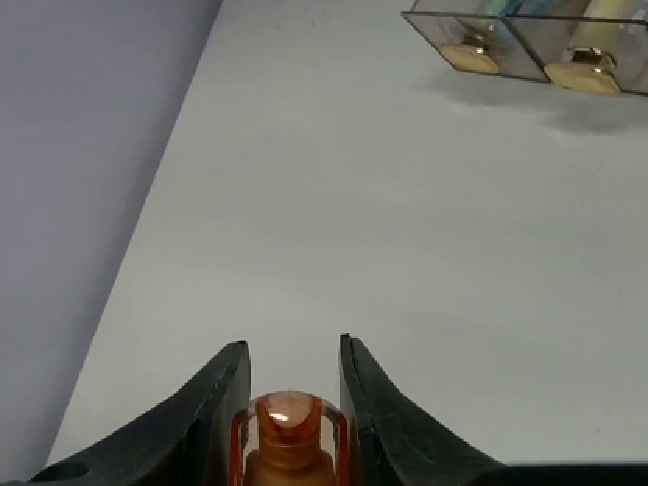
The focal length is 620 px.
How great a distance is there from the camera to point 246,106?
23.18 inches

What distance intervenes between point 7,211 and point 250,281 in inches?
10.87

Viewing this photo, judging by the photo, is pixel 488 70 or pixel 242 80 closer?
pixel 488 70

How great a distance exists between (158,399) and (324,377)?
190mm

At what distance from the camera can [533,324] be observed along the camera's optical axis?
1.068ft

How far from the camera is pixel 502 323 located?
0.34 m

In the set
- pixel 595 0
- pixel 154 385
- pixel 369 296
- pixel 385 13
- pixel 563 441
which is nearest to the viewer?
pixel 563 441

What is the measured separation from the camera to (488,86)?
404mm

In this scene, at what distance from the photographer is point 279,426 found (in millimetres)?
106

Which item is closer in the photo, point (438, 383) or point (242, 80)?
point (438, 383)

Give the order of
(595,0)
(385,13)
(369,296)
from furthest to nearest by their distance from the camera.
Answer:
(385,13)
(369,296)
(595,0)

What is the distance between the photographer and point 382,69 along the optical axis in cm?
47.9

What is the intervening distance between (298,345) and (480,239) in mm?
150

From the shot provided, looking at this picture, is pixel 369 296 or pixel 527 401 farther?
pixel 369 296

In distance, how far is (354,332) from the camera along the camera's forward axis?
0.40 meters

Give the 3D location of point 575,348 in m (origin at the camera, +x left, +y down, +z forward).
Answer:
(-0.126, 0.053, 0.307)

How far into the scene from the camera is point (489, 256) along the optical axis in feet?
1.18

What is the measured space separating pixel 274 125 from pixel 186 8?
0.25 m

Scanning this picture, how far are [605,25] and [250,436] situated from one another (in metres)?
0.26

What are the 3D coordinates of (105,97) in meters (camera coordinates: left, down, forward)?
(0.229, -0.152, 0.648)

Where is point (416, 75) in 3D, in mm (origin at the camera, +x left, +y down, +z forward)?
(-67, -120, 451)

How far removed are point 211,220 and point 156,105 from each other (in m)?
0.20

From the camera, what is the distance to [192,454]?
0.08 metres
